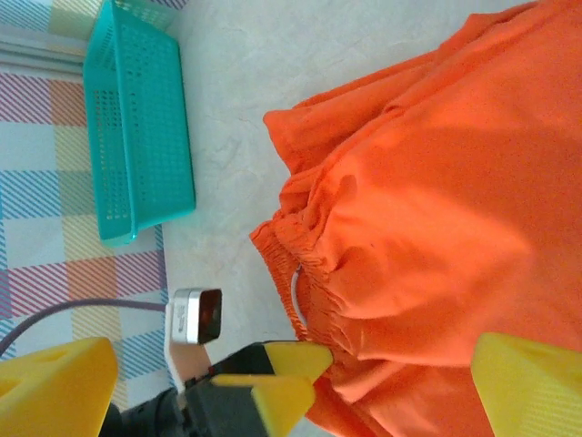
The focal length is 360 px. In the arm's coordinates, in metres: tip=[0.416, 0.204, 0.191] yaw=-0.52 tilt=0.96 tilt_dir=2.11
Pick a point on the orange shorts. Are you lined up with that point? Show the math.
Orange shorts: at (436, 200)
Spot straight below the gripper: (494, 282)
Offset right in the picture ≈ -0.021 m
Offset up in the picture ≈ 0.040 m
Picture right, in the arm's axes = (cos(yaw), sin(yaw)) = (cos(-0.52), sin(-0.52)) = (0.868, -0.497)
Picture up, in the arm's axes = (-sin(yaw), cos(yaw)) = (0.497, 0.868)
Move = offset right × picture right + offset up × picture up = -0.021 × (0.868, -0.497) + 0.040 × (0.497, 0.868) = (0.002, 0.045) m
Goal = tip + move = (0.416, 0.204) + (0.002, 0.045) = (0.418, 0.249) m
Distance to move = √(0.002² + 0.045²) = 0.045 m
Lined up (within 0.02 m)? 0.045 ≥ 0.02, so no
